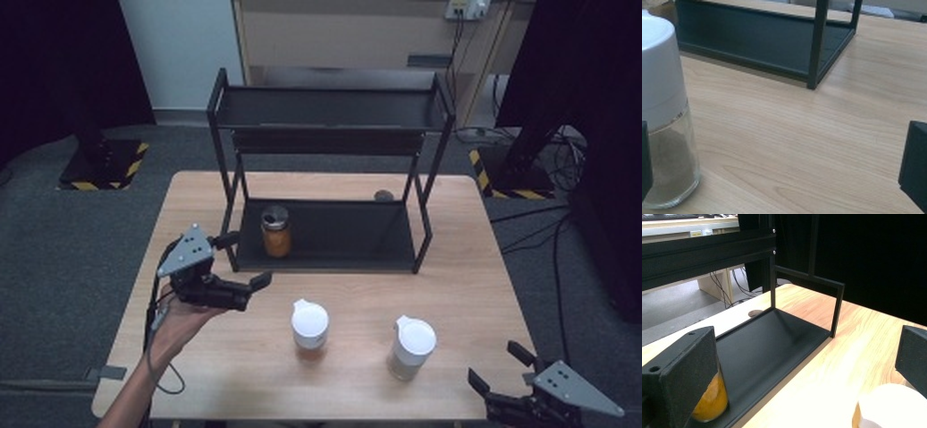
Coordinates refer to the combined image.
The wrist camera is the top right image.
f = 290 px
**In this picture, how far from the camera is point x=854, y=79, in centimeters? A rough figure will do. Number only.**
39

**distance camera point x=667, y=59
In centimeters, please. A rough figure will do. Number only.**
14

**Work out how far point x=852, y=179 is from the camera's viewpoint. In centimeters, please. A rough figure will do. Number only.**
25

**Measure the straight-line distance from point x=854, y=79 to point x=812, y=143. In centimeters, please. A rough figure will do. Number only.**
14

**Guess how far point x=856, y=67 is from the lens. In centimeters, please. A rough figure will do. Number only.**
41

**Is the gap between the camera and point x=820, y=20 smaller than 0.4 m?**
Yes.

